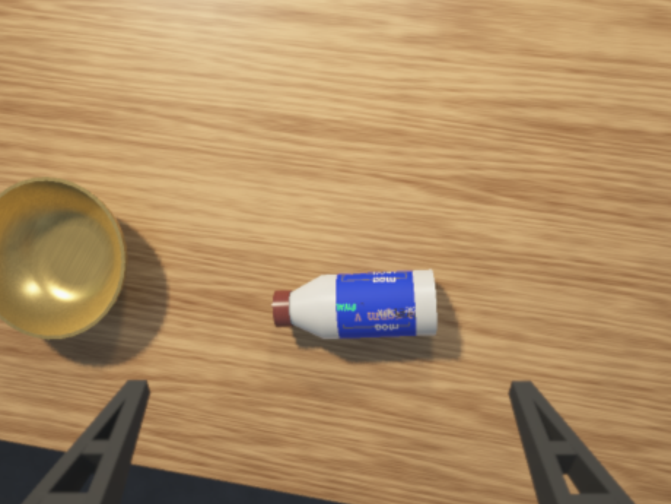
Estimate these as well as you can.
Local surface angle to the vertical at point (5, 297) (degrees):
24°
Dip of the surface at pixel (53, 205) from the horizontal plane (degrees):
45°
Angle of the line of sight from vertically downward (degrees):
7°
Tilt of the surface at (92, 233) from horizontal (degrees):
3°
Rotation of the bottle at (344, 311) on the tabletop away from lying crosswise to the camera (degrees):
3°
